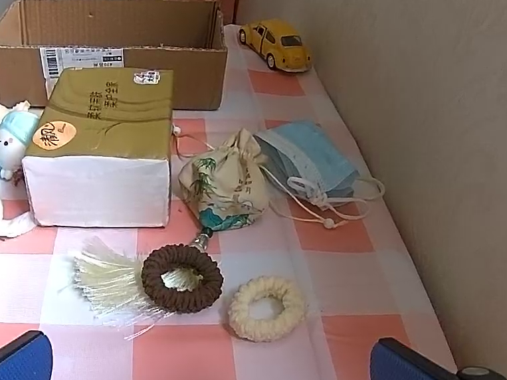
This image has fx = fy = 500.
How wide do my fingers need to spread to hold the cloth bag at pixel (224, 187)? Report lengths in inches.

About 2.3 in

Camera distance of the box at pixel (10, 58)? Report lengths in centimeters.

About 40.5 cm

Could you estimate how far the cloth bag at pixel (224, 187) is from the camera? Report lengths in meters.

About 0.338 m

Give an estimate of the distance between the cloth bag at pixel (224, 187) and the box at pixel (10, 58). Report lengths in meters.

About 0.240 m

